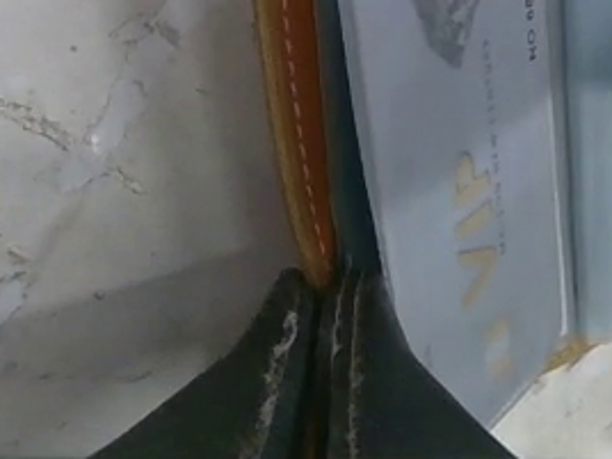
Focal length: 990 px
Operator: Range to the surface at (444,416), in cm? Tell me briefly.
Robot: Measured from the camera, the surface at (444,416) is 8.9 cm away.
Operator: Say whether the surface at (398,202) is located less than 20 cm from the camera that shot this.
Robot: yes
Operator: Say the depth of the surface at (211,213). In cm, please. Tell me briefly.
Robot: The depth of the surface at (211,213) is 15.7 cm.
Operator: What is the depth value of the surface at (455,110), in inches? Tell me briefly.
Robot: The camera sees the surface at (455,110) at a depth of 6.1 in.
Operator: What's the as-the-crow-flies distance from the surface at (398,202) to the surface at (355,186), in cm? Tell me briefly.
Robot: Between the surface at (398,202) and the surface at (355,186), the distance is 0.9 cm.
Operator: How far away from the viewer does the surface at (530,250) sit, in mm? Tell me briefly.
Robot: The z-distance from the camera to the surface at (530,250) is 177 mm.
